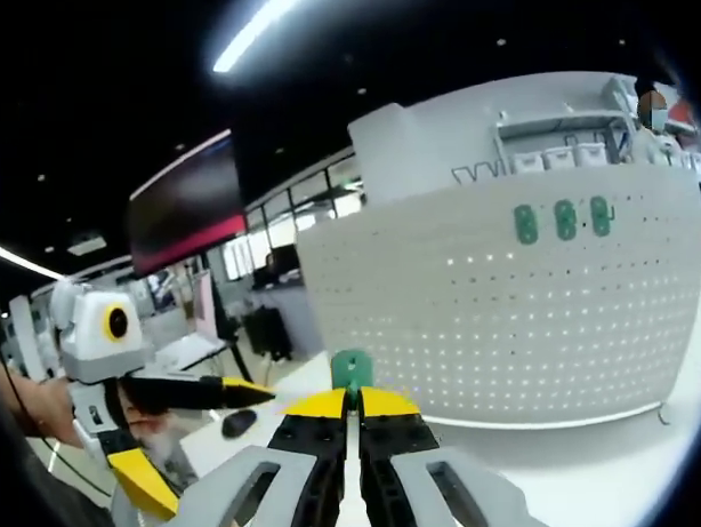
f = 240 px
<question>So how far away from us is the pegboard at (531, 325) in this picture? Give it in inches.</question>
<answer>9.1 inches</answer>
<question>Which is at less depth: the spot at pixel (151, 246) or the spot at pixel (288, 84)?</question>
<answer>The spot at pixel (151, 246)</answer>
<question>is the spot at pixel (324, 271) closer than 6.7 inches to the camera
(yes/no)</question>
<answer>No</answer>
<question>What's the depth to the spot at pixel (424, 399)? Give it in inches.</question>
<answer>13.8 inches</answer>
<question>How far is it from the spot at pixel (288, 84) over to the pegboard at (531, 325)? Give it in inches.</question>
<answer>101.9 inches</answer>
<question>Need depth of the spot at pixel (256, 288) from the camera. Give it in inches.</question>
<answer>115.6 inches</answer>
